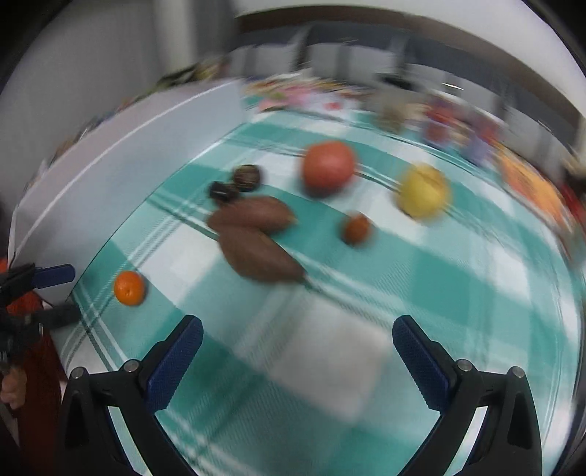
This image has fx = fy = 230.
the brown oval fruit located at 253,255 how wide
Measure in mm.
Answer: 36 mm.
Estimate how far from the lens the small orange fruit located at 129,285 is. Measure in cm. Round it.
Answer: 17 cm.
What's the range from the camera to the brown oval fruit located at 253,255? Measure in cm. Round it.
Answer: 17 cm.
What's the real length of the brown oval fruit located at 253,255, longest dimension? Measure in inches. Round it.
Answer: 3 in.
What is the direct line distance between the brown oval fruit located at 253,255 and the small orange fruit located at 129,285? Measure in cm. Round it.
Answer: 13 cm.
